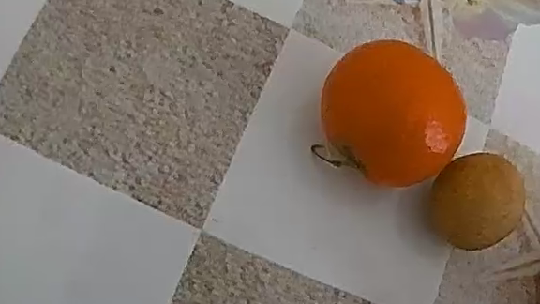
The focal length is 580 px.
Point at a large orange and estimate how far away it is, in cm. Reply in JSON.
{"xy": [389, 105], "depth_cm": 12.7}
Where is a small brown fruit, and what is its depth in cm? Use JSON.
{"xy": [477, 199], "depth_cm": 13.6}
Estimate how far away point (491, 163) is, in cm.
14.0
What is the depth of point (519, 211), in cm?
13.9
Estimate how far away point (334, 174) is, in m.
0.152
